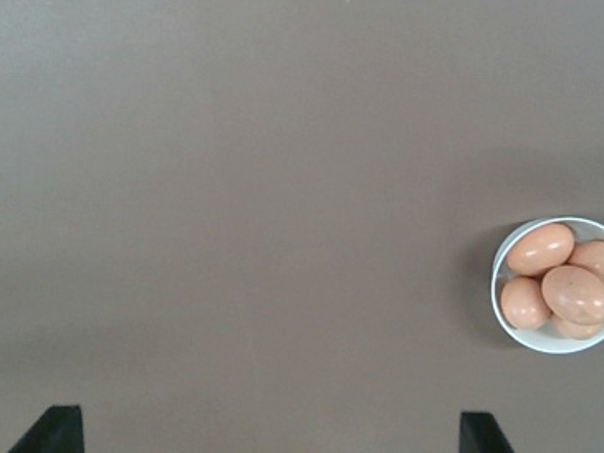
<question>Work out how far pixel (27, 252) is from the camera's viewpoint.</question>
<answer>59.4 centimetres</answer>
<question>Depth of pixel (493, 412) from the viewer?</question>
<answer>61.0 centimetres</answer>
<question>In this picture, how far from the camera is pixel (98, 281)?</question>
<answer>59.8 centimetres</answer>
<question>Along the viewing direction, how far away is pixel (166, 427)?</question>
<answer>63.4 centimetres</answer>
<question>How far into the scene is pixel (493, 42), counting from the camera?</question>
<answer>52.1 centimetres</answer>
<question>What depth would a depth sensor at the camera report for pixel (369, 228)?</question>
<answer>57.0 centimetres</answer>
